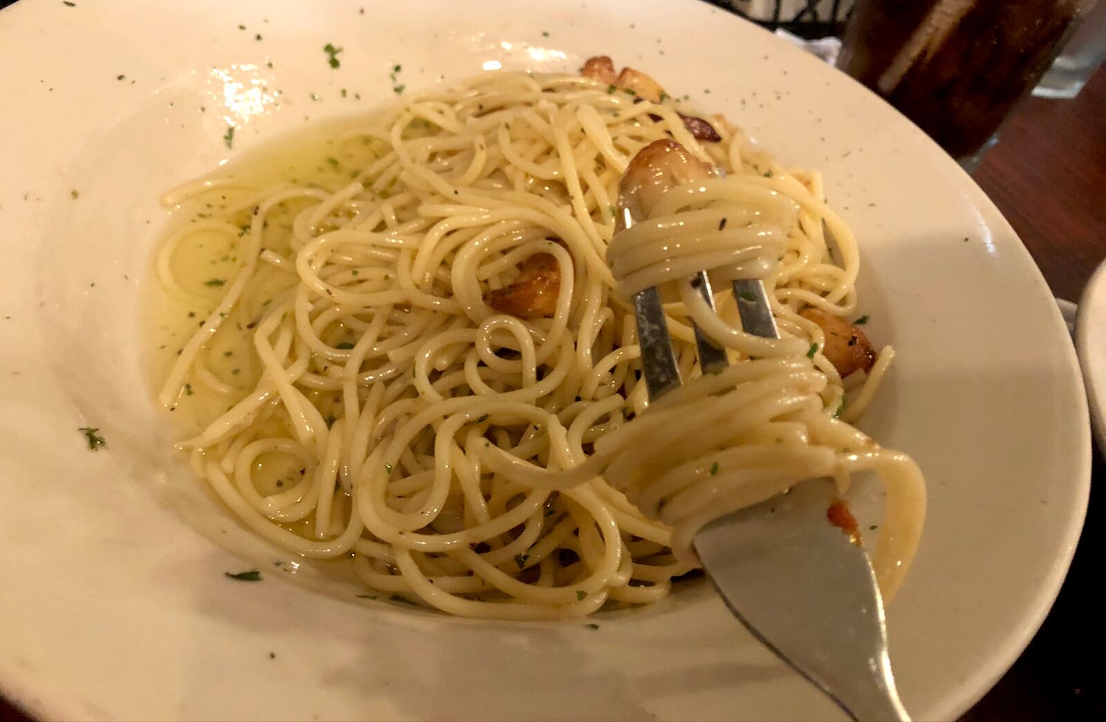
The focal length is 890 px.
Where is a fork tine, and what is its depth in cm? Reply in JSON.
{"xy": [655, 344], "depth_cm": 16.6}
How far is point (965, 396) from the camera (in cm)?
23.2
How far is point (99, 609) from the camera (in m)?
0.17
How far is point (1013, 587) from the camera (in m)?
0.19
